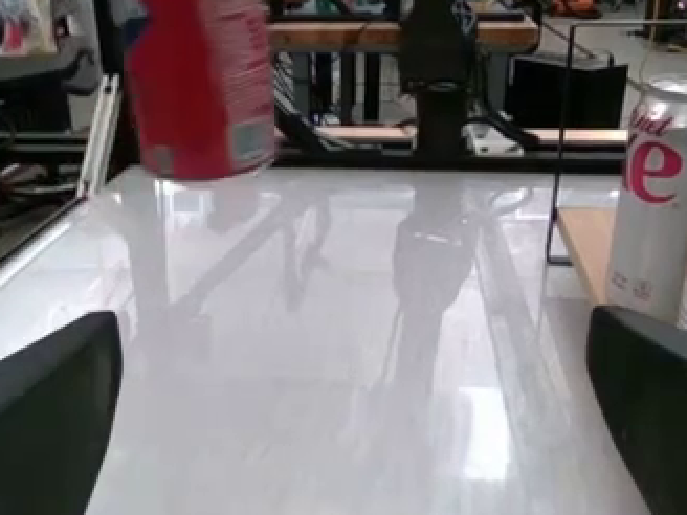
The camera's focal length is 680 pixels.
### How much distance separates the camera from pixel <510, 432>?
36.3 cm

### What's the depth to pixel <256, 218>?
63.6 cm

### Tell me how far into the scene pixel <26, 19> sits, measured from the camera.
281.0 cm

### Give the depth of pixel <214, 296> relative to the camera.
49.8 cm

